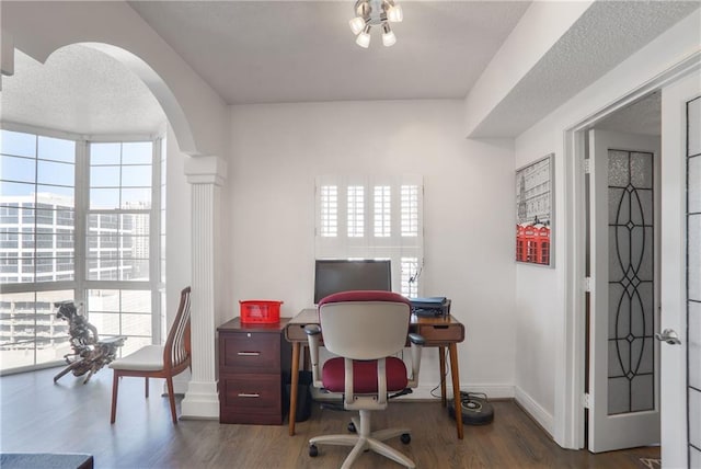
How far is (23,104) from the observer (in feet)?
11.1

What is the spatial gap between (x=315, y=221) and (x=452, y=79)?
162 cm

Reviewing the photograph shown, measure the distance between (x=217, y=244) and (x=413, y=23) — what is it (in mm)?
2179

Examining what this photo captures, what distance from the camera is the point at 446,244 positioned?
3.12 meters

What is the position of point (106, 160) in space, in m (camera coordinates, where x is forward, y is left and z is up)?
(4.16, 2.90, 0.88)

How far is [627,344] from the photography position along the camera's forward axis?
2322mm

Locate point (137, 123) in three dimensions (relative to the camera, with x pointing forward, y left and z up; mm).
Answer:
(3820, 2327, 1214)

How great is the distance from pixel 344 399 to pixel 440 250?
1.58m

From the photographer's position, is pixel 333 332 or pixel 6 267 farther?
pixel 6 267

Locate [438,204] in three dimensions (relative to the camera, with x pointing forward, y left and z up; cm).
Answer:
(313, -79, 27)

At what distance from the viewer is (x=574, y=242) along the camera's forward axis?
230 centimetres

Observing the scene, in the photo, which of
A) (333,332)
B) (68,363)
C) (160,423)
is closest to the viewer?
(333,332)

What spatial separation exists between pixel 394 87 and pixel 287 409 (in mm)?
2733

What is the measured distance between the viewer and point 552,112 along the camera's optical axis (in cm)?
251

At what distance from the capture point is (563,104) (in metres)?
2.36

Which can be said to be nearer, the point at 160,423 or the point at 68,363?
the point at 160,423

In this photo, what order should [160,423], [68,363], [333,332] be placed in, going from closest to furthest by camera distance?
[333,332]
[160,423]
[68,363]

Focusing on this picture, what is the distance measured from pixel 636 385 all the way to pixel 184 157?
3921 mm

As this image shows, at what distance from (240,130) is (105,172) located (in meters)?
2.13

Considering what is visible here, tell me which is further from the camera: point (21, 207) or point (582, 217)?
point (21, 207)

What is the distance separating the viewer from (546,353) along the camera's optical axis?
102 inches

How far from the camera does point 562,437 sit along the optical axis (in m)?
2.33

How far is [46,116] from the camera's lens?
12.0 ft
